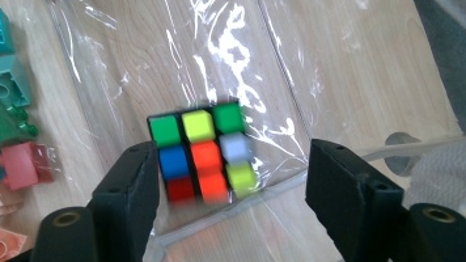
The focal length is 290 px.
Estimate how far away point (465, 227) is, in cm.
6.0
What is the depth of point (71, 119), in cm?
24.4
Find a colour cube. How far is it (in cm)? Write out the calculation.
Location: (198, 135)
Endpoints: (195, 109), (212, 203)
Size in pixels = sqrt((212 - 195)^2 + (203 - 109)^2) = 96 px
Actual size: about 8.6 cm
Distance = focal length * actual size / size in pixels = 290 * 8.6 / 96 = 26.0 cm
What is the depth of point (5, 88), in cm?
22.3
